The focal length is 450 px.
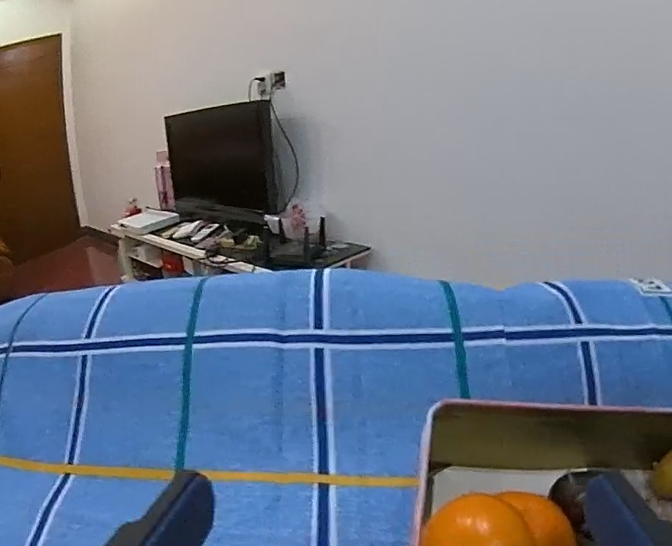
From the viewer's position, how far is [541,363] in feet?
0.75

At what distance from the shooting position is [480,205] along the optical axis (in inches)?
49.56

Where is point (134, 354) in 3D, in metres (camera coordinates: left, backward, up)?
(0.126, -0.255, -0.045)

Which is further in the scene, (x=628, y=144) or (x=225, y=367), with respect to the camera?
(x=628, y=144)

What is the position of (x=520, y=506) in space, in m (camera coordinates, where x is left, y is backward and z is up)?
(-0.066, -0.136, -0.084)

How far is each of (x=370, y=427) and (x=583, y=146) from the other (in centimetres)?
107.1

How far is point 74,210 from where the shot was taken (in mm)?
3840

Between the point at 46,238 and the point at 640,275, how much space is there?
4.47 m

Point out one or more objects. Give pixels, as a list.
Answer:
- metal tin (427, 497)

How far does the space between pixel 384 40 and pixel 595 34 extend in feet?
2.16

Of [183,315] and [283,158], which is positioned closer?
[183,315]

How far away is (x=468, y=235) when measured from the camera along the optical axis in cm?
131.2

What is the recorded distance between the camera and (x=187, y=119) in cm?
188.1

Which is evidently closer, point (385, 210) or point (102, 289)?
point (102, 289)

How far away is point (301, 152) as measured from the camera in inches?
66.37

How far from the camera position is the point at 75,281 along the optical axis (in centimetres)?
293.7

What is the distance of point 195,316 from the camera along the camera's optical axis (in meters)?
0.27

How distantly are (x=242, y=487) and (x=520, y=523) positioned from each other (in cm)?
14.0
